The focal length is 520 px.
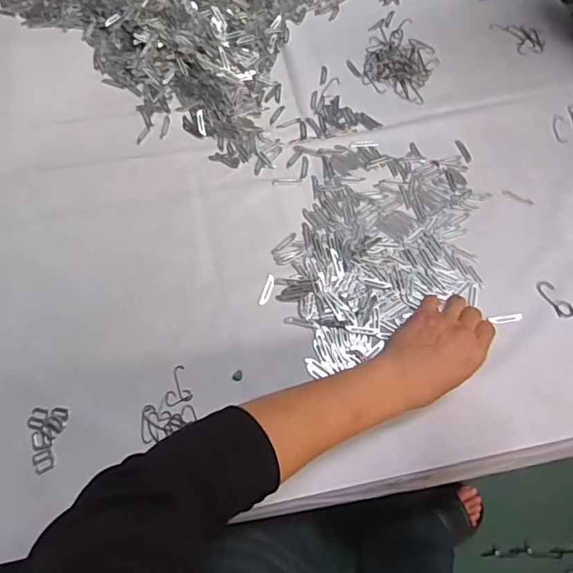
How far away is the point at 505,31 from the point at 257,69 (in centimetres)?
33.8

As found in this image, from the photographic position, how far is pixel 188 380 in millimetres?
497

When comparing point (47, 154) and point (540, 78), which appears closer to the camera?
point (47, 154)

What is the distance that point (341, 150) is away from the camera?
0.609 m

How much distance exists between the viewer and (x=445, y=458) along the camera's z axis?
490 millimetres

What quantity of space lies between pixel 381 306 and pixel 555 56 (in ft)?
1.407

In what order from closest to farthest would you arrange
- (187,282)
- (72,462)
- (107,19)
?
1. (72,462)
2. (187,282)
3. (107,19)

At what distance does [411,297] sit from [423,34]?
0.384 m

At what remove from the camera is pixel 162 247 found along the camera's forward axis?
1.788 feet

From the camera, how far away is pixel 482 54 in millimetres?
678

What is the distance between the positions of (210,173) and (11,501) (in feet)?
1.242

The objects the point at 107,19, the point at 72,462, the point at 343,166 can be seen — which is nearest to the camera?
the point at 72,462

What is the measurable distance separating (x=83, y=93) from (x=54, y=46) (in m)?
0.093

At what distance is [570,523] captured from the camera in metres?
1.200

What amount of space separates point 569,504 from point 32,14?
55.34 inches

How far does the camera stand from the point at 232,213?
1.875 feet

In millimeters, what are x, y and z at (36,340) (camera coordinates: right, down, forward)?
(-245, 52, 499)

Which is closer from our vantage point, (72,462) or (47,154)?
(72,462)

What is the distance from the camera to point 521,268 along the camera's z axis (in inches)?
21.89

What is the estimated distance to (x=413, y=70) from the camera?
660 millimetres

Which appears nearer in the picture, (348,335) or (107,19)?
(348,335)

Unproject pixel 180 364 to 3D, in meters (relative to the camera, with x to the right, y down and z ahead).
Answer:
(-0.103, 0.074, 0.501)

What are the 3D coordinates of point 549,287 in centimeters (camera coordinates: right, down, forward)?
(26.9, -0.1, 54.8)
